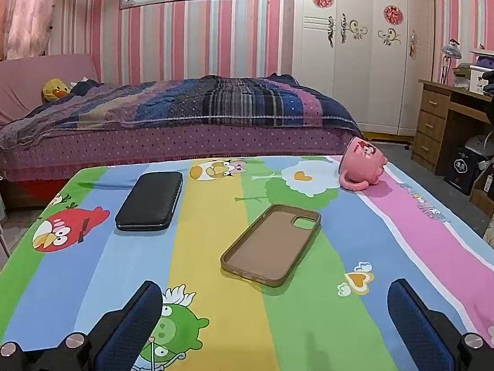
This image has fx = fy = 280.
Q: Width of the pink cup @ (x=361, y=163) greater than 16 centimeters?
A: no
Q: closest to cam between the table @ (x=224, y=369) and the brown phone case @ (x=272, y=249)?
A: Pretty sure it's the table.
